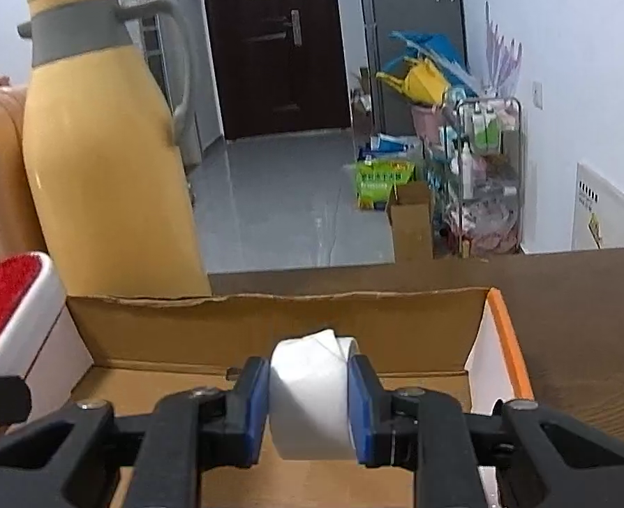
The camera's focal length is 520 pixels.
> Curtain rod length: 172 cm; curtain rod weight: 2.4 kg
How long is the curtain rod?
The curtain rod is 172 cm long.
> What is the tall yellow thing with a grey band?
A jug or thermos with a handle
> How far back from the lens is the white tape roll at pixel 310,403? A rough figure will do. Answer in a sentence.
Judging by eye, the white tape roll at pixel 310,403 is 0.14 metres from the camera.
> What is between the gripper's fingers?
A white roll
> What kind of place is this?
It looks like a room in a home, with a shiny grey floor and a dark door at the back.
